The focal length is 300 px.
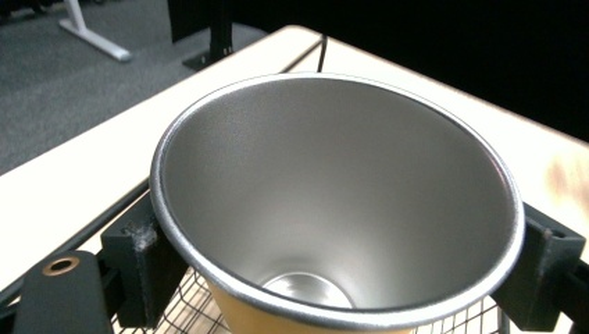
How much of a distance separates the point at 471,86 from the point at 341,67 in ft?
1.200

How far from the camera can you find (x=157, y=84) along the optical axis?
1406mm

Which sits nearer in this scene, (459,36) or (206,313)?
(206,313)

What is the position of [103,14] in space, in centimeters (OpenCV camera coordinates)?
(-114.8, -91.5, 179.4)

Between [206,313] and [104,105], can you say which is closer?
[206,313]

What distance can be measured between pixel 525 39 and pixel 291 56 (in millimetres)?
439

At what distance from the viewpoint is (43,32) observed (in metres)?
1.556

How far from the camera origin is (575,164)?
0.371 m

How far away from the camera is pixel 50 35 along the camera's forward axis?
1547mm

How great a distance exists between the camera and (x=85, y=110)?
1.210m

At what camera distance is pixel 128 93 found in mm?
1325

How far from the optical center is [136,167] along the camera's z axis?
10.13 inches

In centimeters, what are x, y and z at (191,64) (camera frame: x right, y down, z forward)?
(-54.2, -53.5, 157.2)

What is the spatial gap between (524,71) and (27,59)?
6.169 ft

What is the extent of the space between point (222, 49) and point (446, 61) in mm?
1135

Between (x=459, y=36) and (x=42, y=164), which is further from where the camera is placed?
(x=459, y=36)

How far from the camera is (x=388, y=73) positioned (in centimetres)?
45.6

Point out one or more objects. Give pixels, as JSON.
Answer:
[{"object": "cup", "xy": [334, 202]}]
